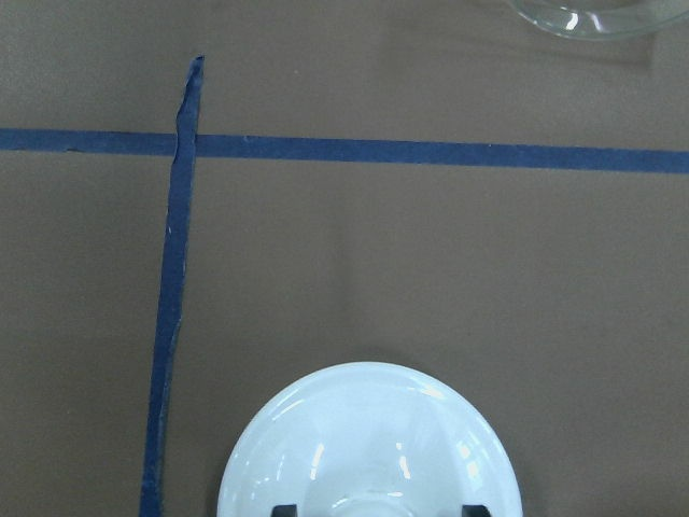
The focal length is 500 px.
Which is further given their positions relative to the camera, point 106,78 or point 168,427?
point 106,78

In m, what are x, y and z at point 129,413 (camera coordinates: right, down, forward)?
(-0.086, 0.061, 0.200)

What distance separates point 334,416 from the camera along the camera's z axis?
0.19 m

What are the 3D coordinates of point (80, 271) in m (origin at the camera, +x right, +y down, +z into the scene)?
(-0.110, 0.005, 0.208)

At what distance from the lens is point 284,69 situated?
0.716 feet

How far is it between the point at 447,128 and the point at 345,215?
0.06 meters

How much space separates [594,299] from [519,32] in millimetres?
119

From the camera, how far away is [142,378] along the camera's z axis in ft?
0.66

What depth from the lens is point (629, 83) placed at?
0.21m

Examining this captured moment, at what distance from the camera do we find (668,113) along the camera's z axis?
21.2cm

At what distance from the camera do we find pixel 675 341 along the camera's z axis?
200 mm

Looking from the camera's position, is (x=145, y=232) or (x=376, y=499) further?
(x=145, y=232)

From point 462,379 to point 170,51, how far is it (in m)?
0.19

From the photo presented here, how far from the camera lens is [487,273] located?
205mm

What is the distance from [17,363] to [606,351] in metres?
0.24

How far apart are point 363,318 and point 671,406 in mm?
127

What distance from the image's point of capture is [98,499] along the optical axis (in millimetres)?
195

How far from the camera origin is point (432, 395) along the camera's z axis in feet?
0.62

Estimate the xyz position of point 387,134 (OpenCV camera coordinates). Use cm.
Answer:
(1.8, -5.4, 21.3)

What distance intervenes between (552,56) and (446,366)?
14.1 cm
